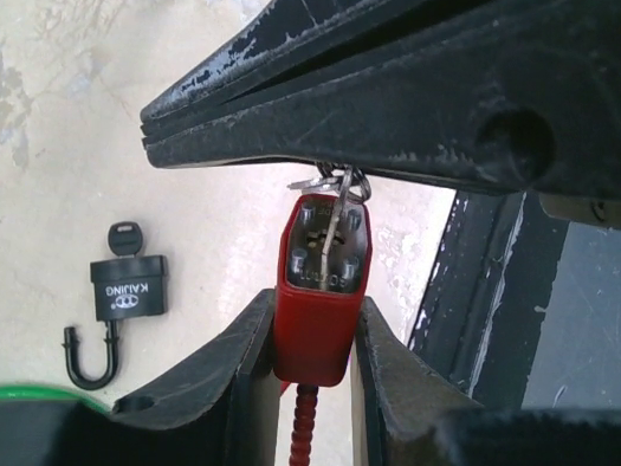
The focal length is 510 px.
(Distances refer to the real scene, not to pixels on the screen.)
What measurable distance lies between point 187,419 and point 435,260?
440 millimetres

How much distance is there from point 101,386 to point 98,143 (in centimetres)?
20.4

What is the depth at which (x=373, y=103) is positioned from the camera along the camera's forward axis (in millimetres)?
62

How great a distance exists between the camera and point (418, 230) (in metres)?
0.465

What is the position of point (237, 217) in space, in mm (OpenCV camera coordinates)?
(-64, -14, 454)

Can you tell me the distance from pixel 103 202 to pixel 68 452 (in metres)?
0.445

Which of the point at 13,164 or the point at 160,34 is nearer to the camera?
the point at 13,164

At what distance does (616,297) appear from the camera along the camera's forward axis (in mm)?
462

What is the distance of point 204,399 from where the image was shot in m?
0.075

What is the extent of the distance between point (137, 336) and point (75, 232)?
10.3 cm

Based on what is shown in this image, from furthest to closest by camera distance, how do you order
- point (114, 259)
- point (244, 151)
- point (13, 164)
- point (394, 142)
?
1. point (13, 164)
2. point (114, 259)
3. point (244, 151)
4. point (394, 142)

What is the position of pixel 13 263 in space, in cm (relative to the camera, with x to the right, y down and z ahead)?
(-24.2, 2.4, 43.1)

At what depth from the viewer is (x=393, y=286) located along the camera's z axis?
454 millimetres

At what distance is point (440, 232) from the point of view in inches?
18.36

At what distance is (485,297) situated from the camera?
45.5cm

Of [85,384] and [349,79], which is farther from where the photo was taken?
[85,384]

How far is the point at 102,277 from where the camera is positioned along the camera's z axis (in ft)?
1.341

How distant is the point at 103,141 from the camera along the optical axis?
0.455 m

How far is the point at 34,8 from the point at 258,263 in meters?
0.310

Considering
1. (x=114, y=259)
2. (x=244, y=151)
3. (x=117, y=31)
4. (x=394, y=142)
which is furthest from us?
(x=117, y=31)

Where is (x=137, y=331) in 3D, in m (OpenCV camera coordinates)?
(-0.141, 0.081, 0.430)

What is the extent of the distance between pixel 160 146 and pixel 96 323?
0.373 meters

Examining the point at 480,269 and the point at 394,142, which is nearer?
the point at 394,142
